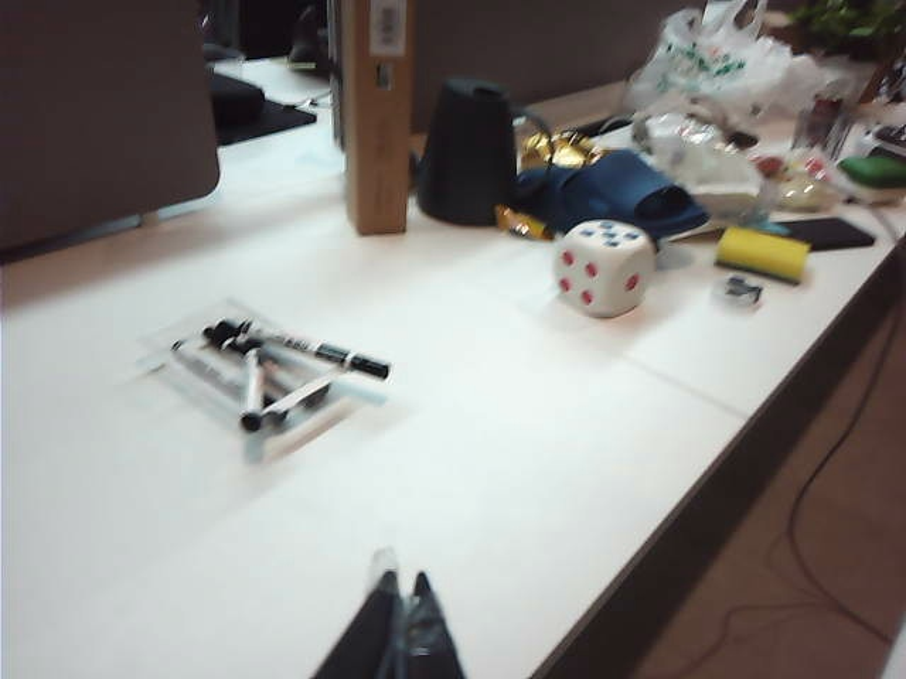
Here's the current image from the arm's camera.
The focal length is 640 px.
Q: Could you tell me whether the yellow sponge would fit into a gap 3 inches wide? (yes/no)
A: Yes
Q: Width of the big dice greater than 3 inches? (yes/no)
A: Yes
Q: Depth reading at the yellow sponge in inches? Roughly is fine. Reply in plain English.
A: Around 32 inches.
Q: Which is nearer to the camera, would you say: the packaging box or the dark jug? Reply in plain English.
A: The packaging box is closest.
